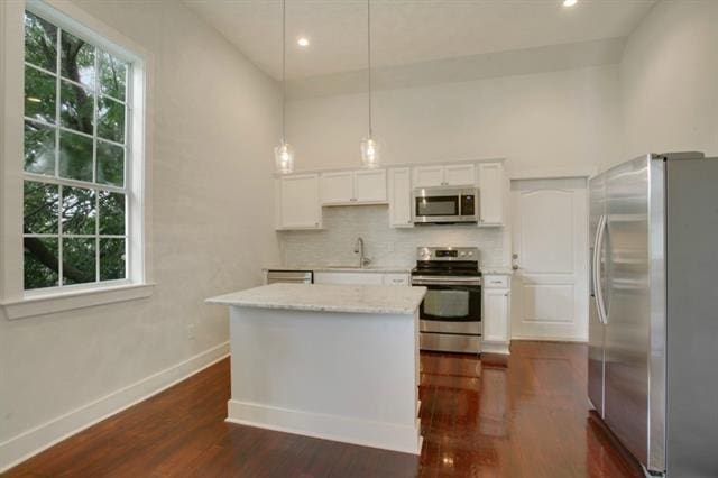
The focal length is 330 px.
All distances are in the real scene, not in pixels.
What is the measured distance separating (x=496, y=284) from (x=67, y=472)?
3861 mm

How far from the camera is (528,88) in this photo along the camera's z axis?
4266mm

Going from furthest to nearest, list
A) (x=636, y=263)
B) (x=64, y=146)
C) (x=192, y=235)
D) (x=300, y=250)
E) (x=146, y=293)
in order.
(x=300, y=250) > (x=192, y=235) > (x=146, y=293) > (x=64, y=146) > (x=636, y=263)

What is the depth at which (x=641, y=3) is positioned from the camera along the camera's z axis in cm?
317

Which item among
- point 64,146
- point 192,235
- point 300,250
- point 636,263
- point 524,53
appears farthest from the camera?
point 300,250

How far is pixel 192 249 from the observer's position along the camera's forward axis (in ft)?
11.0

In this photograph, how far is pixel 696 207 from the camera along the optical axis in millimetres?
1767

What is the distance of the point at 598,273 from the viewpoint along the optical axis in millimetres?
2318

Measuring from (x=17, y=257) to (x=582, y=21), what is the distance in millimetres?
5153

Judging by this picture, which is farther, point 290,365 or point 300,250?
point 300,250

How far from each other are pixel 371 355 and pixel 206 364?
219 cm

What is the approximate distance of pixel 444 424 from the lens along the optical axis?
7.75ft

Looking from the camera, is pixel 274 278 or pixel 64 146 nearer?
pixel 64 146

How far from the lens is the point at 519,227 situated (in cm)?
438

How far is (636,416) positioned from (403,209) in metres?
2.98

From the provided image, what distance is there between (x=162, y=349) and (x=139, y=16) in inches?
112

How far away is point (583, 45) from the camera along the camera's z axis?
3801 millimetres

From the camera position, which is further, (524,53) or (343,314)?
(524,53)

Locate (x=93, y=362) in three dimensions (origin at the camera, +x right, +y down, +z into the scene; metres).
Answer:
(-1.94, 0.90, 2.43)

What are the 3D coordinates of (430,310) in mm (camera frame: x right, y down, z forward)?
(839, 839, 3918)

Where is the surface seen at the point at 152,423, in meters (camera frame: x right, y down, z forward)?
(-1.50, 1.34, 2.41)

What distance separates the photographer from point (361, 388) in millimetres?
2197

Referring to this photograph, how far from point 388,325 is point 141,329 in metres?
2.12
